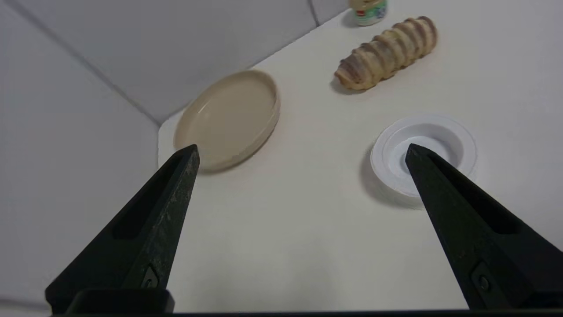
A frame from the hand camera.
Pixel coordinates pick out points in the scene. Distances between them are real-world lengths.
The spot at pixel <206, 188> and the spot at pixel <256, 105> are 17.0 cm apart.
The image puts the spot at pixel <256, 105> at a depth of 51.0 cm.
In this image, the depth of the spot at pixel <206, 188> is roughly 45.9 cm.
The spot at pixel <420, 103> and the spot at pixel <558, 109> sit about 13.4 cm from each other.
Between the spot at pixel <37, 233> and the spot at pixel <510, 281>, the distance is 39.7 cm.
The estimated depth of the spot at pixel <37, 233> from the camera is 30.3 cm.
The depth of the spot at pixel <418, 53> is 39.9 cm.
